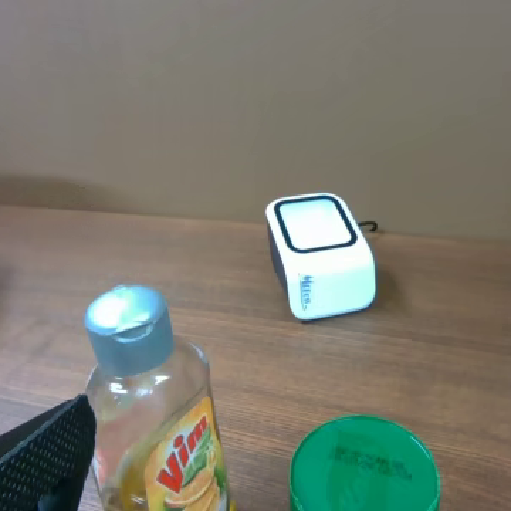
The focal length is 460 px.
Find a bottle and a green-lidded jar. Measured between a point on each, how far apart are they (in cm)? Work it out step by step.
Bottle: at (158, 467), depth ≈ 19.2 cm
Green-lidded jar: at (364, 469), depth ≈ 20.2 cm
Difference in the image plane ≈ 8.8 cm
Depth difference = 20.2 − 19.2 = 1.0 cm
Distance = √(difference in the image plane² + depth difference²) = √(8.8² + 1.0²) = 8.9 cm
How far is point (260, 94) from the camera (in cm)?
60.0
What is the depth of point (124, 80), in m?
0.641
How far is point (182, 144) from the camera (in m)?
0.662
